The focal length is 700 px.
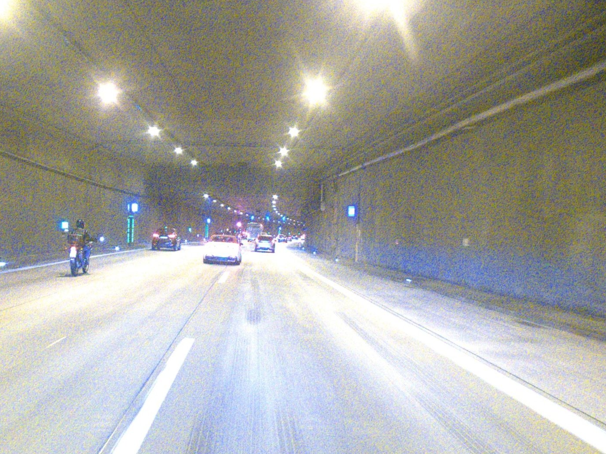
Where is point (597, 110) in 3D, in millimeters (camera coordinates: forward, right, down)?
(13578, 5591, -2112)

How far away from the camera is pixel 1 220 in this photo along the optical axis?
87.0 ft

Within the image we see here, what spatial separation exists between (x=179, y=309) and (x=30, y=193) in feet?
62.5

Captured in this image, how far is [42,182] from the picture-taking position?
31716mm

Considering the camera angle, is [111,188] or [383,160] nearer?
[383,160]

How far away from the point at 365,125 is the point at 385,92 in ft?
29.9

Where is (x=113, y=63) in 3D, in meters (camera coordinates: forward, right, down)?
(18.93, -5.15, -4.26)

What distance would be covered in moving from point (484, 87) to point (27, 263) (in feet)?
58.8

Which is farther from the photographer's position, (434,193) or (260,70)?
(434,193)

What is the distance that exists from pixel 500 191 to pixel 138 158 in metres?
38.8

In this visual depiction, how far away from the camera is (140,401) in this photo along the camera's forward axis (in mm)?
6312

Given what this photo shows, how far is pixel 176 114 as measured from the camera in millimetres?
28887

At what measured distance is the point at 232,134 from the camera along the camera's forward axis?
119ft

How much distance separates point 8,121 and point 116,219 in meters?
22.0

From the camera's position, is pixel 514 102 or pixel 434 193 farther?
pixel 434 193

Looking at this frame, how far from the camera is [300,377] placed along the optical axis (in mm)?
7531

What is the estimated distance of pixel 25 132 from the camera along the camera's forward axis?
1150 inches

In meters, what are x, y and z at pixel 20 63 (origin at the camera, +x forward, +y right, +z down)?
(18.99, -7.77, -4.30)

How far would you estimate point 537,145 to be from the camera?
1629cm

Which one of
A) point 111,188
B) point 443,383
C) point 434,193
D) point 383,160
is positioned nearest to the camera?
point 443,383

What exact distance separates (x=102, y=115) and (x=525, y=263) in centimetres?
1980

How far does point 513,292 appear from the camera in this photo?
17.6m

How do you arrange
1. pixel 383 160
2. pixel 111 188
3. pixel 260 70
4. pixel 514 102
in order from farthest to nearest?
1. pixel 111 188
2. pixel 383 160
3. pixel 260 70
4. pixel 514 102
